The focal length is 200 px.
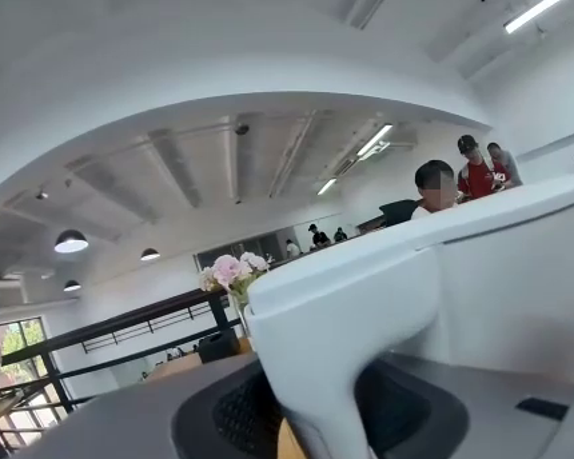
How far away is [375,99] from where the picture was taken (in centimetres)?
162.1

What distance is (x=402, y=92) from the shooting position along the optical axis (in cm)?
174.9

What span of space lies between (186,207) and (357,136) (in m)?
5.007

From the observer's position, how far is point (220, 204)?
610.7cm

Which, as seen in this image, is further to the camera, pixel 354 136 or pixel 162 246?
pixel 162 246

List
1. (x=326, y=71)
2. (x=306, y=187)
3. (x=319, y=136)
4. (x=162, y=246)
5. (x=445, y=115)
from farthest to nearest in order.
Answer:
(x=306, y=187), (x=162, y=246), (x=319, y=136), (x=445, y=115), (x=326, y=71)

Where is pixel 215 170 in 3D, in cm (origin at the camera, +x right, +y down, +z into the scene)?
(-174.4, -145.9, 481.8)

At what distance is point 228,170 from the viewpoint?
15.753 feet

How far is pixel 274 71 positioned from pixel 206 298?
5.519ft

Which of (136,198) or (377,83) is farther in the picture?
(136,198)

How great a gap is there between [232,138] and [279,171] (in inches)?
80.43

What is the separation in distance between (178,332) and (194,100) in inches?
226.54

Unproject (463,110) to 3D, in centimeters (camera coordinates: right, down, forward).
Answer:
(252.4, -187.2, 212.7)

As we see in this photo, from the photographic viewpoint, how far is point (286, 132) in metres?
4.033

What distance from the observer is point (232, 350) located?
54.4 centimetres

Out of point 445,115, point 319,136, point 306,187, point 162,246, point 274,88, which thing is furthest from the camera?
point 306,187

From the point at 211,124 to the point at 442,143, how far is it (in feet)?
14.653

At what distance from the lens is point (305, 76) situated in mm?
1461

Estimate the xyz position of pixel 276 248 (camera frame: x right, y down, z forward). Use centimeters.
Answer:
(-31.5, 59.5, 622.3)

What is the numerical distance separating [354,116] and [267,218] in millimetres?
3778

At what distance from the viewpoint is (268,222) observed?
633.6cm

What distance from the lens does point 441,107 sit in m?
1.916
